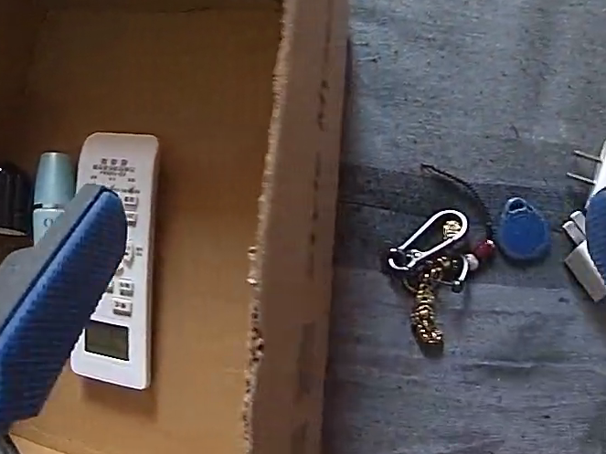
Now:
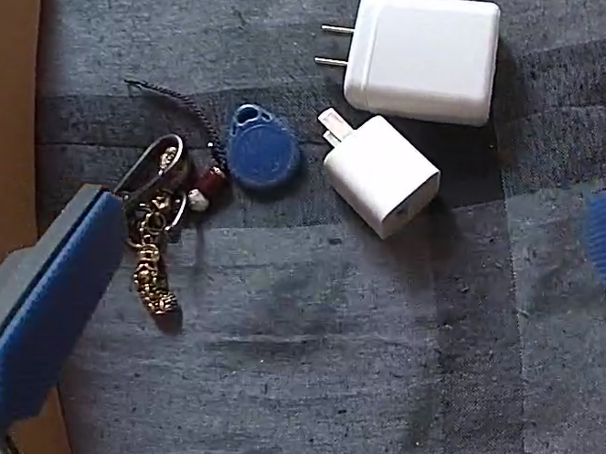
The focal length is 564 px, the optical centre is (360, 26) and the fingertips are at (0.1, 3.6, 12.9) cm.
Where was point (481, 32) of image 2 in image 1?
out of view
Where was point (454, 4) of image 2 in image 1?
out of view
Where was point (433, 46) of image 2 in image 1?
out of view
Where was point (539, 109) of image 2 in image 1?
out of view
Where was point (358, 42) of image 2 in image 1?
out of view
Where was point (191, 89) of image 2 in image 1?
[472, 178]
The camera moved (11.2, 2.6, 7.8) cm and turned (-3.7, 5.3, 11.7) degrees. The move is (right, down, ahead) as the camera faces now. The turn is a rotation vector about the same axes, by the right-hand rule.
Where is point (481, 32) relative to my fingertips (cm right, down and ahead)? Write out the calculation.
Match in image 1: out of view, so can't triangulate
Depth ≈ 18.9 cm
Right of the camera = (x − centre x) × depth ÷ focal length = (481 − 360) × 18.9 ÷ 564 = 4.1 cm
Down from the camera = (y − centre y) × depth ÷ focal length = (32 − 26) × 18.9 ÷ 564 = 0.2 cm
From the fingertips = (right, down, depth) − fingertips = (4.1, 0.2, 18.9) − (0.1, 3.6, 12.9) = (4.0, -3.4, 6.0) cm
Between the fingers? no
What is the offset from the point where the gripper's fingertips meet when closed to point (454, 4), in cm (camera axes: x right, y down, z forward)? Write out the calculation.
Match in image 1: out of view, so can't triangulate
Depth ≈ 19.6 cm
Right of the camera = (x − centre x) × depth ÷ focal length = (454 − 360) × 19.6 ÷ 564 = 3.3 cm
Down from the camera = (y − centre y) × depth ÷ focal length = (4 − 26) × 19.6 ÷ 564 = -0.8 cm
From the fingertips = (right, down, depth) − fingertips = (3.3, -0.8, 19.6) − (0.1, 3.6, 12.9) = (3.2, -4.4, 6.7) cm
Between the fingers? no
